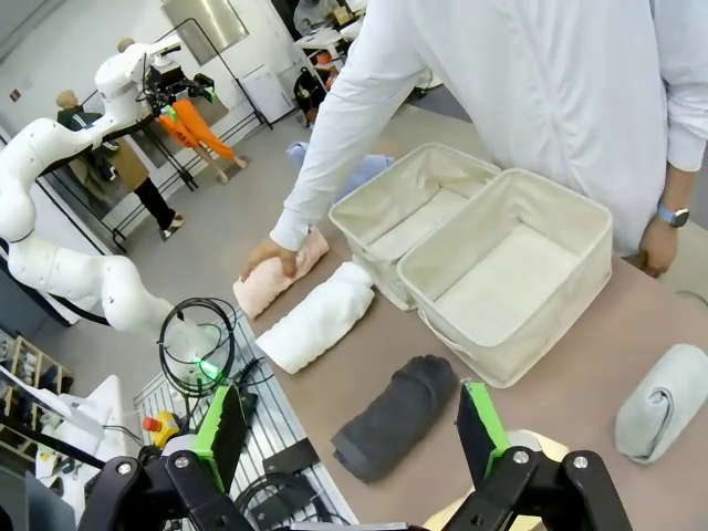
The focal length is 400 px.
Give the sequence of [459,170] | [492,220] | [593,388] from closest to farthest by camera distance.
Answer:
[593,388] < [492,220] < [459,170]

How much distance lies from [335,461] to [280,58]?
175.43 inches

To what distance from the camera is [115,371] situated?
2.63 meters

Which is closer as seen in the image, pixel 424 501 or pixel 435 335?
pixel 424 501

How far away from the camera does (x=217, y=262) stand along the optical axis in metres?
2.83

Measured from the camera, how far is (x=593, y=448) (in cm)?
43.6

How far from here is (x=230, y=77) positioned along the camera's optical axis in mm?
3918

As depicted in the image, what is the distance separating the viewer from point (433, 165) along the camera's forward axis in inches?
32.78

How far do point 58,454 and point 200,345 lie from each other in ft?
2.55

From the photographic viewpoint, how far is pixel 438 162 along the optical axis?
825 mm

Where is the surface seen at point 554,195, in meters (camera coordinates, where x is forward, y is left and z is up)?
(0.585, -0.323, 0.126)

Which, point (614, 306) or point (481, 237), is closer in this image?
point (614, 306)

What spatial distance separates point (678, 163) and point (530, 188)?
0.26 metres

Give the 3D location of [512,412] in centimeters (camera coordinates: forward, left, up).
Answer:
(52.3, -22.7, -19.9)

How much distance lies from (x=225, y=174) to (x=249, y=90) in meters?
0.93

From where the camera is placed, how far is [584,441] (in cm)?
44.7

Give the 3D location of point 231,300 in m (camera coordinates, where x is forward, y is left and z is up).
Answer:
(2.469, 0.781, -0.170)

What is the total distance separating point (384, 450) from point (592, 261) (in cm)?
39.0

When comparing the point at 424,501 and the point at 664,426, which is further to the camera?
the point at 424,501

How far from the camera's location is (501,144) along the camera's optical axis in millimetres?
628

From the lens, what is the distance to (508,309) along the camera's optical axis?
62.6 cm

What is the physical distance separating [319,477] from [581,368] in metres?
0.53

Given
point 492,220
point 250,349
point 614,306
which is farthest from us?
point 250,349
